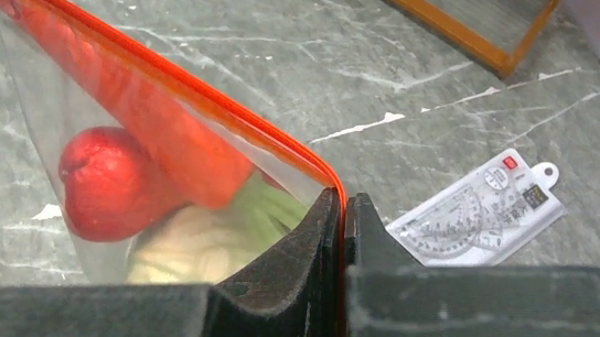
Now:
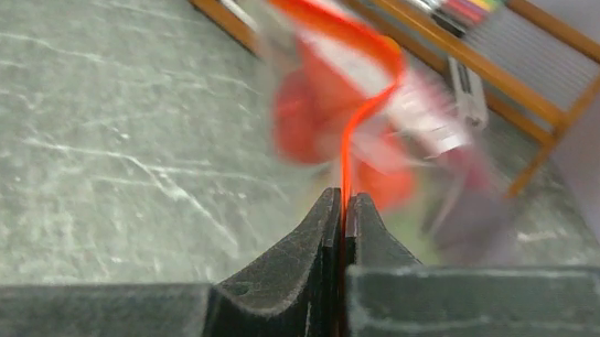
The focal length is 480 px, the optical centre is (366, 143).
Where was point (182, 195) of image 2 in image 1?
[208, 62]
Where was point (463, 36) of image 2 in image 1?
out of view
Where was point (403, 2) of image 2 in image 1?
out of view
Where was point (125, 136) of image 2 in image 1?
[132, 7]
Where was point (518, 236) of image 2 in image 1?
[540, 77]
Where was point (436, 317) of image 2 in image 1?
on the gripper
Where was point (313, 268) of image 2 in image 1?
on the gripper
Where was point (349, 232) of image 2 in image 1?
on the gripper
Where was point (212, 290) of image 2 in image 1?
on the gripper
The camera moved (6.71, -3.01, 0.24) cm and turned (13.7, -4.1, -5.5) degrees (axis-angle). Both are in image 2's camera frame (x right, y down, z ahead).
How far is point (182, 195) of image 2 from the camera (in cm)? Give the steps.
In image 1: (208, 62)
Lens distortion: small
Corrected for the turn = (208, 62) rotated by (-13.7, 4.1, 5.5) degrees = (250, 165)
Parallax in x = 250 - 182 = 68 px
Pixels from centre = 250 - 366 = -116 px
Depth = (focal length × move right - pixels from centre × move ahead) / parallax = (480 × 6.71 - (-116) × 0.24) / 68 = (3220.8 - (-27.84)) / 68 = 3248.64 / 68 = 47.8 cm
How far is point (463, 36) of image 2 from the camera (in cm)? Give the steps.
In image 1: out of view, so can't triangulate
Estimated depth ≈ 46.0 cm
